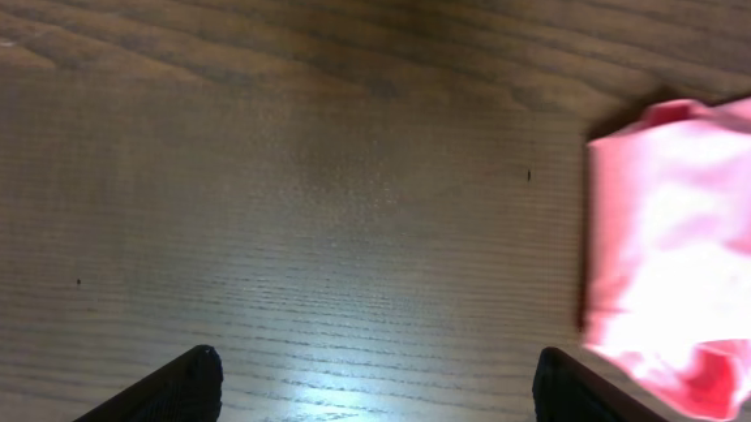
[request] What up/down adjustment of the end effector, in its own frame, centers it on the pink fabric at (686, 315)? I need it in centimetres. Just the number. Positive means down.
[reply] 8.7
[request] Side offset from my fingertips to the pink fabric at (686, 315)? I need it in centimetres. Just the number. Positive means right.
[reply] 18.6
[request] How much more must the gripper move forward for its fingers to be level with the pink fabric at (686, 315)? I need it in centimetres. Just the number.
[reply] 12.7
